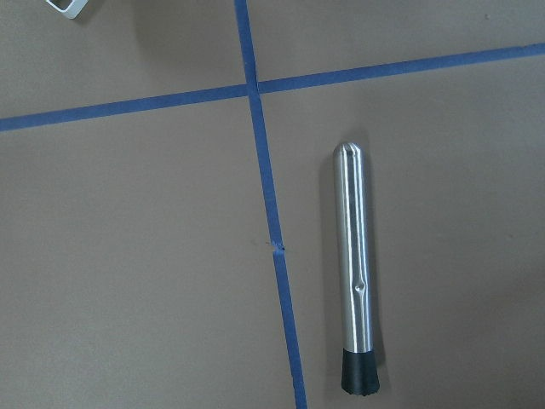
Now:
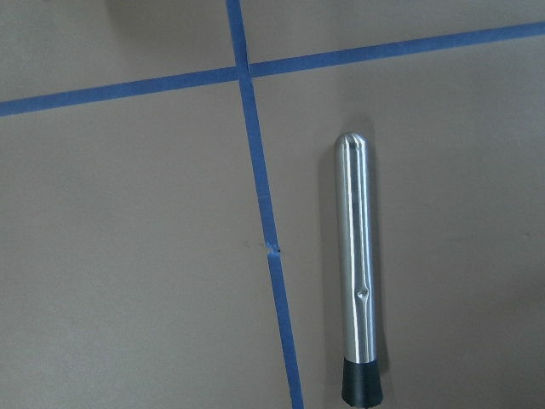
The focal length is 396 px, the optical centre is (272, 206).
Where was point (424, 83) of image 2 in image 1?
[413, 100]
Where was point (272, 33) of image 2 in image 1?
[278, 55]
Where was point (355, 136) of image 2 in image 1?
[352, 145]
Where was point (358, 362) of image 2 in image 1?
[355, 352]
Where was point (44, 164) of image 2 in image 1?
[75, 168]
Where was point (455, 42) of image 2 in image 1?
[439, 63]
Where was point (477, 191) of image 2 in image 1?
[463, 196]
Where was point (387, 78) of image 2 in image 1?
[380, 95]
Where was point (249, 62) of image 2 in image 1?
[258, 80]
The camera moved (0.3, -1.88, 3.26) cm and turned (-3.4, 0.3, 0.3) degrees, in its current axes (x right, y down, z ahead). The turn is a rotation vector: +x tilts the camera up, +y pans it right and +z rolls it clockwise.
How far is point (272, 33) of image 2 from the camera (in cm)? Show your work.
Same point in image 1: (278, 55)
Lens distortion: small
Without the rotation = (278, 55) rotated by (3.4, -0.3, -0.3) degrees = (275, 27)
Parallax in y = 27 - 33 = -6 px, too small to triangulate
Estimated depth ≈ 28.8 cm
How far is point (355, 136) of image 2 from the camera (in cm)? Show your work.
Same point in image 1: (352, 145)
Lens distortion: small
Without the rotation = (352, 145) rotated by (3.4, -0.3, -0.3) degrees = (350, 120)
Parallax in y = 120 - 136 = -16 px
Pixels from centre = 120 - 206 = -86 px
Depth = (focal length * move down - pixels from centre * move ahead) / parallax = (396 * (-1.88) - (-86) * 3.26) / (-16) = (-744.48 - (-280.36)) / (-16) = -464.12 / (-16) = 29.0 cm
